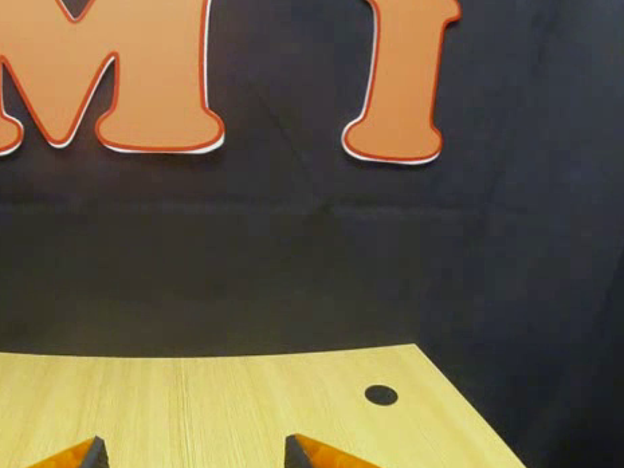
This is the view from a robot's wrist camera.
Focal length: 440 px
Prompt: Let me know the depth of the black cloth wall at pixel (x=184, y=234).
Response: approximately 0.542 metres

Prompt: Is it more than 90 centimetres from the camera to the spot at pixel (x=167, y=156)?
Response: no

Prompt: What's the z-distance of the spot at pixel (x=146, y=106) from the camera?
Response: approximately 0.452 metres

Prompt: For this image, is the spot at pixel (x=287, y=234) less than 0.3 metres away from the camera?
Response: no

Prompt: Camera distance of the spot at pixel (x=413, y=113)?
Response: approximately 0.552 metres

